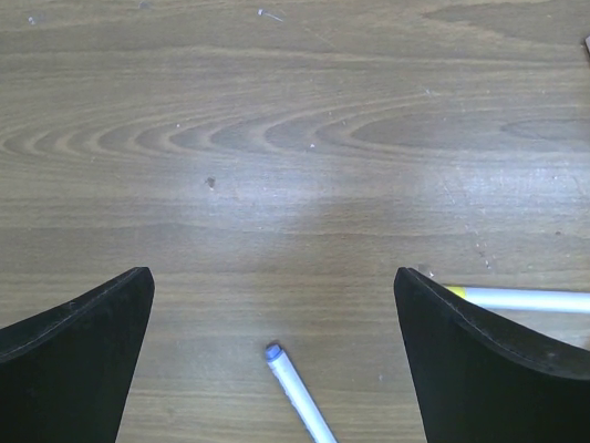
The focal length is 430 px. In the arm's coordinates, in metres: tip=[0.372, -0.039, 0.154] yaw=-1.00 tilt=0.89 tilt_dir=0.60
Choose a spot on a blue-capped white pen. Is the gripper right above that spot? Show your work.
Blue-capped white pen: pixel (281, 367)
Where the gripper would land: (290, 255)
Gap right in the picture: about -0.006 m
Gap up in the picture: about -0.072 m
Picture right, in the arm's axes = (cos(yaw), sin(yaw)) = (cos(-1.00), sin(-1.00)) = (0.540, -0.841)
Picture up, in the arm's axes = (-sin(yaw), cos(yaw)) = (0.841, 0.540)
Move = gap right * picture right + gap up * picture up = -0.006 * (0.540, -0.841) + (-0.072) * (0.841, 0.540) = (-0.064, -0.034) m
New position = tip + move = (0.372, -0.039) + (-0.064, -0.034) = (0.308, -0.073) m
Distance to move = sqrt((-0.064)^2 + (-0.034)^2) = 0.072 m
Lined up (within 0.02 m)? 0.072 >= 0.02, so no
